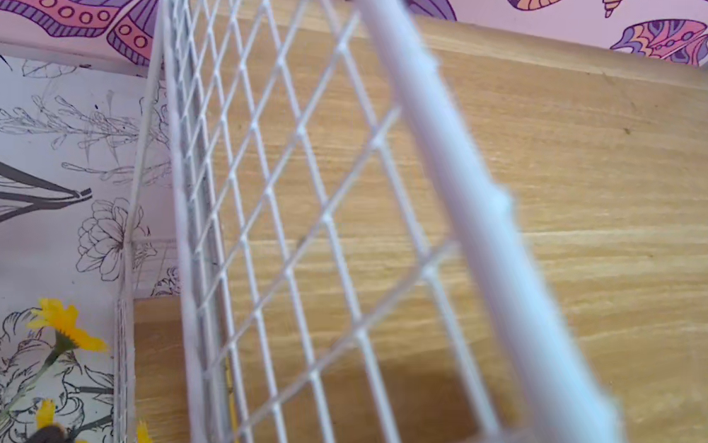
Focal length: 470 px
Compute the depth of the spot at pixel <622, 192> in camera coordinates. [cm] 17.4 cm.
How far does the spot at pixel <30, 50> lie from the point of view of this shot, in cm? 39.9 cm.
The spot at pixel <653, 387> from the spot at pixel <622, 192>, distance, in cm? 6.7 cm.
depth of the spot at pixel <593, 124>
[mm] 192 mm.
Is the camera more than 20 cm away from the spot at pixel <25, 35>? Yes.
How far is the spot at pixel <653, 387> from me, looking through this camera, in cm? 13.1 cm.
